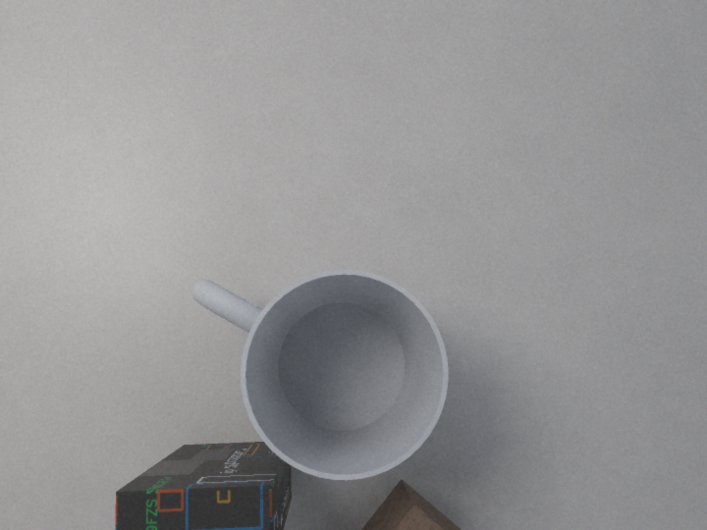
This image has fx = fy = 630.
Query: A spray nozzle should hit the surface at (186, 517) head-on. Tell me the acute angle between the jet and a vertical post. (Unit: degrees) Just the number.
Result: 0
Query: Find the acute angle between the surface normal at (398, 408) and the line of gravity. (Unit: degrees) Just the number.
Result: 82
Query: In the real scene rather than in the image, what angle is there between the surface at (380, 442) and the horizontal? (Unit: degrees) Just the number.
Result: 85
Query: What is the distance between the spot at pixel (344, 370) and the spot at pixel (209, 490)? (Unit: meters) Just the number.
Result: 0.102
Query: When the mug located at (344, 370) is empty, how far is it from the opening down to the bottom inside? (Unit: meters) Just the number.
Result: 0.067
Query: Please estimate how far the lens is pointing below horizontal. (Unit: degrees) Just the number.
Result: 83
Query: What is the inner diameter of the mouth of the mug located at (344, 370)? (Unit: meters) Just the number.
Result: 0.070
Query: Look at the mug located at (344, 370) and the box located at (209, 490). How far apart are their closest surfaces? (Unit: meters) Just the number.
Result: 0.005
